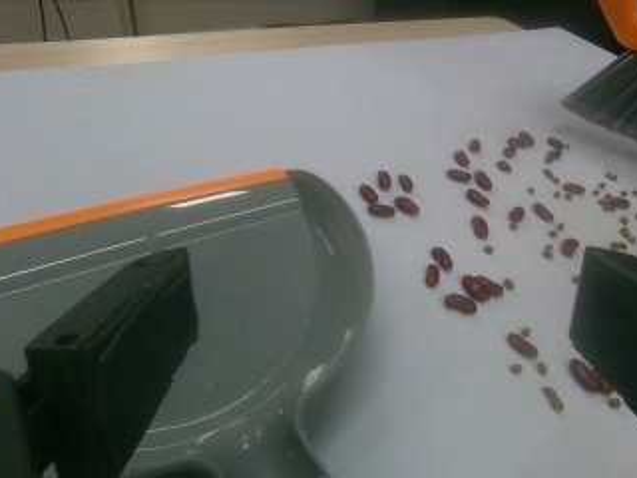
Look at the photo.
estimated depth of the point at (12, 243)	0.196 meters.
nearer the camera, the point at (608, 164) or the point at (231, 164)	The point at (231, 164).
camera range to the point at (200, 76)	0.340 meters.
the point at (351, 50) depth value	0.419 meters.
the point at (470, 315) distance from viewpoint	0.208 meters.
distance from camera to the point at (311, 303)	0.199 meters.
